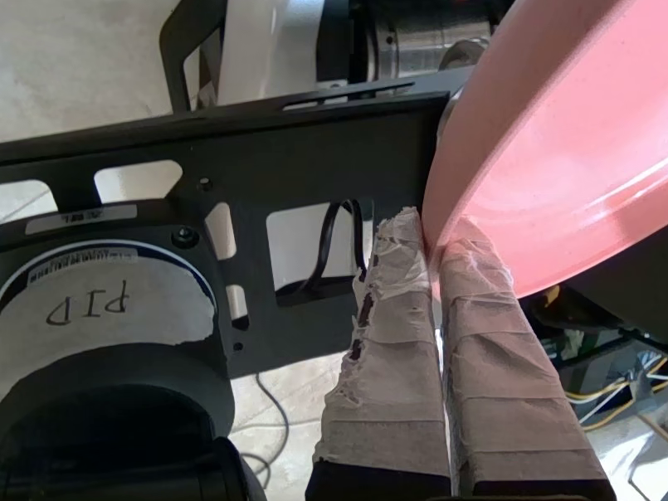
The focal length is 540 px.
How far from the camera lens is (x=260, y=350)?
296mm

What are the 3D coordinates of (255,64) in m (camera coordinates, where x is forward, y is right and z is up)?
(0.514, -0.071, 0.174)

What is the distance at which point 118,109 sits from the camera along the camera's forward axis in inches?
28.97

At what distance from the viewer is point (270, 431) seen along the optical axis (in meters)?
1.227

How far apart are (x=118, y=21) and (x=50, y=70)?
4.06 inches

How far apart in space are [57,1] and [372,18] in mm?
366

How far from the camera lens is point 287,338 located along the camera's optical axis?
29.4 cm

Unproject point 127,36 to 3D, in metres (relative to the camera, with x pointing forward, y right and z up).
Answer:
(0.685, -0.249, 0.260)

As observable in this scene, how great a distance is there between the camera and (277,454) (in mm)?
1281

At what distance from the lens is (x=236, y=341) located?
0.954ft

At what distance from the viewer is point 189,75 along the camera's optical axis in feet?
1.882

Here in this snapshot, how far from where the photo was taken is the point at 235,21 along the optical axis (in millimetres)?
496

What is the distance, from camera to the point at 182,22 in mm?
498

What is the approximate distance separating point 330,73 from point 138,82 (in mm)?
293

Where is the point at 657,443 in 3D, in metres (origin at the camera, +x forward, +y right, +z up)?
(1.994, 1.287, -0.768)

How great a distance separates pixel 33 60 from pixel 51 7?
68 millimetres
